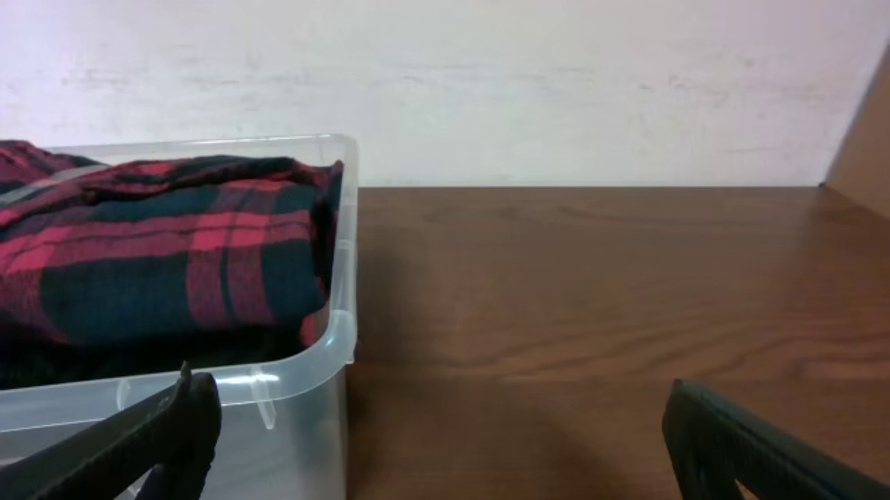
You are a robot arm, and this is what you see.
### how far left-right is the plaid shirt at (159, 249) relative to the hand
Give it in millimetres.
Left: 113 millimetres.

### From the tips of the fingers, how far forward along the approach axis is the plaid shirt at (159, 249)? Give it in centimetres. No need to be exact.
9 centimetres.

